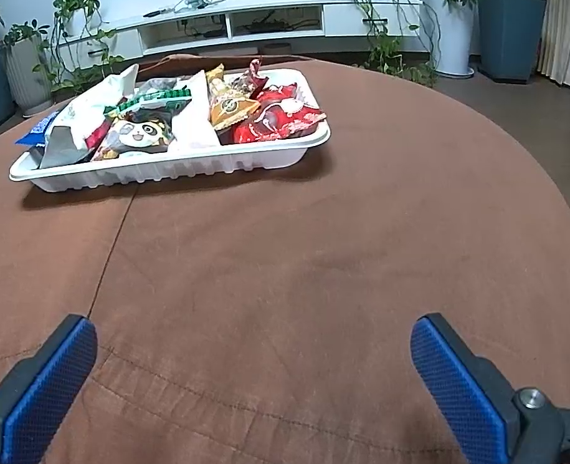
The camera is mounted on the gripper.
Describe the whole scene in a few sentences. A white tray full of colorful wrapped snack packets sits near the far left edge of a table with a brown cover. Two blue and black gripper fingers reach in from the bottom corners. Behind the table are a low white cabinet and several trailing green plants.
What's the camera's distance to the surface at (x=256, y=198), in inches? Just the number. 12.5
Has the surface at (x=245, y=436) got more than 10 inches of space between it and the camera? no
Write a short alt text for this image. Gripper fingers over a brown table with a white tray of wrapped snacks.
does the white tray @ (x=152, y=168) exceed 20 inches in distance from the camera no
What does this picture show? It shows a white tray of assorted packaged snacks on a brown-covered table, seen from between a gripper's two blue and black fingers.
Which has the larger distance to the camera, the round table @ (x=314, y=262) or the surface at (x=106, y=0)? surface at (x=106, y=0)
